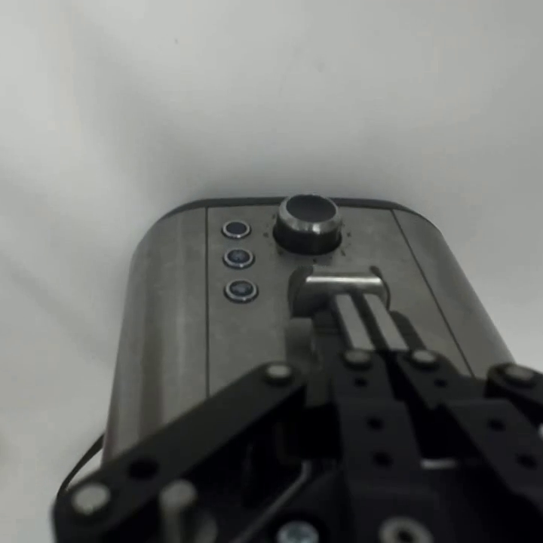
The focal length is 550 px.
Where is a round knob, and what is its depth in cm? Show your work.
Position in the image: (308, 223)
Edge pixels: (274, 224), (342, 224)
Size in pixels = 342 - 274 = 68 px
True size ≈ 2.5 cm
Depth = focal length · true size / size in pixels = 550 · 2.5 / 68 = 20.2 cm
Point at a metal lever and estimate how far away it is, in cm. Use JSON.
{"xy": [342, 281], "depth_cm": 17.4}
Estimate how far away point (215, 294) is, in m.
0.186
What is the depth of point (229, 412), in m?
0.106
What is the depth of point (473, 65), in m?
0.229
